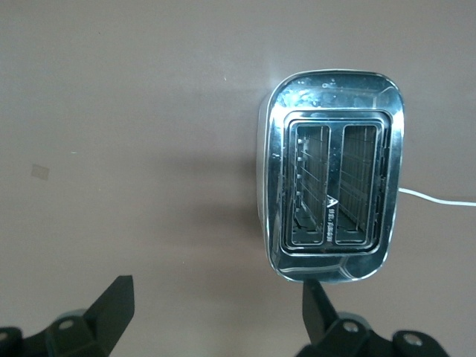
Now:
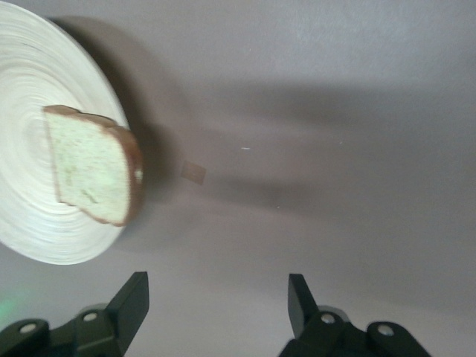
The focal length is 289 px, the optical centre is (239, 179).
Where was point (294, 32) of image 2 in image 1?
[92, 84]
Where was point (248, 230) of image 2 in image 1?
[82, 208]
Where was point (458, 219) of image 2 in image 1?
[198, 182]
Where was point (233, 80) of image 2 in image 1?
[61, 111]
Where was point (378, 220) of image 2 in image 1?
[159, 189]
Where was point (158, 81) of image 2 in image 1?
[11, 112]
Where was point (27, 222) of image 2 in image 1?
out of view
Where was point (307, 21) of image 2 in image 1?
[98, 79]
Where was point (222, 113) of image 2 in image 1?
[56, 131]
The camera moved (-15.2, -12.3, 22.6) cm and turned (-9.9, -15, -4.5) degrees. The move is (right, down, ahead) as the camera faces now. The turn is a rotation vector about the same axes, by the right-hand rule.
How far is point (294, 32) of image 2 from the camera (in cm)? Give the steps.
Same point in image 1: (92, 84)
Lens distortion: small
Without the rotation = (92, 84) rotated by (9.9, 15, 4.5) degrees = (180, 28)
Disparity in x = 180 - 294 = -114 px
Pixels from centre = 180 - 239 = -59 px
Depth = (focal length * move right - pixels from centre * move ahead) / disparity = (289 * (-15.2) - (-59) * 22.6) / (-114) = (-4392.8 - (-1333.4)) / (-114) = -3059.4 / (-114) = 26.8 cm
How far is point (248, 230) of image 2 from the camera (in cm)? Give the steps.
Same point in image 1: (82, 208)
Lens distortion: small
Without the rotation = (82, 208) rotated by (9.9, 15, 4.5) degrees = (170, 149)
Disparity in y = 149 - 230 = -81 px
Pixels from centre = 149 - 179 = -30 px
Depth = (focal length * move down - pixels from centre * move ahead) / disparity = (289 * (-12.3) - (-30) * 22.6) / (-81) = (-3554.7 - (-678)) / (-81) = -2876.7 / (-81) = 35.5 cm
